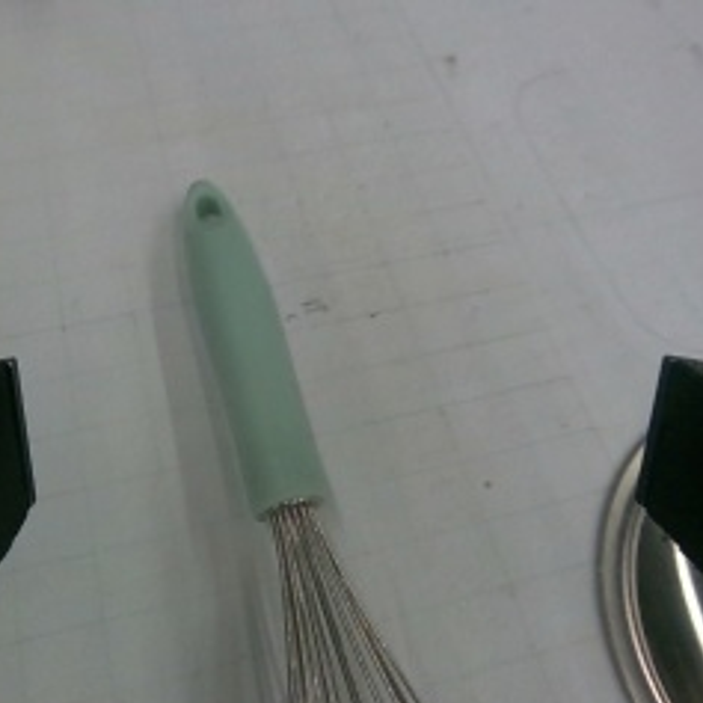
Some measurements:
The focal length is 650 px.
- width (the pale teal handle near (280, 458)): 2.3 cm
